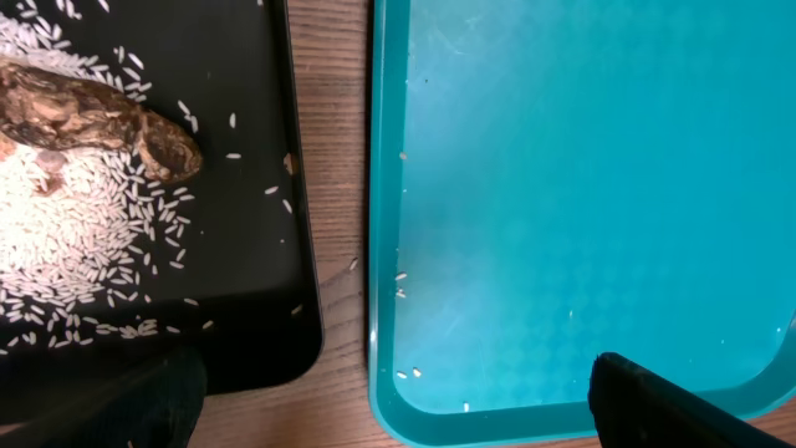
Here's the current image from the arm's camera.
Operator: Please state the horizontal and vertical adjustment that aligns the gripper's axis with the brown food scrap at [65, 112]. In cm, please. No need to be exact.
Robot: Left: 12 cm, up: 4 cm
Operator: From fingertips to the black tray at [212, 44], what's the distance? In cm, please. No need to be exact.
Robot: 15 cm
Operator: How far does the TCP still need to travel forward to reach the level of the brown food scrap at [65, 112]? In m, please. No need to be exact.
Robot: 0.08 m
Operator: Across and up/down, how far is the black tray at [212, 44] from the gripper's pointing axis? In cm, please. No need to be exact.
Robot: Left: 8 cm, up: 7 cm
